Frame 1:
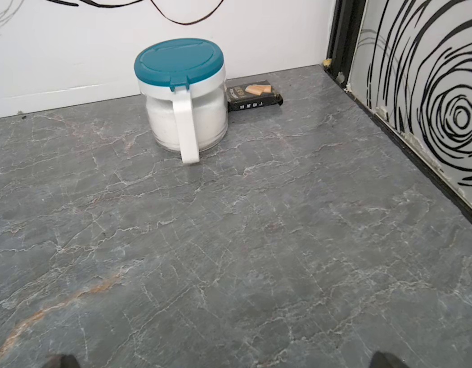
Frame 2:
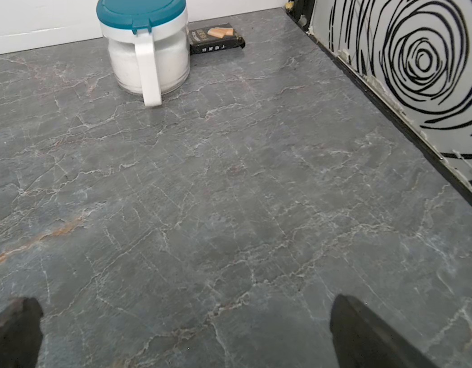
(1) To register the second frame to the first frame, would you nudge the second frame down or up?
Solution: down
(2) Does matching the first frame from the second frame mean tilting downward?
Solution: no
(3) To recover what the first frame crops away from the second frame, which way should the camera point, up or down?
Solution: down
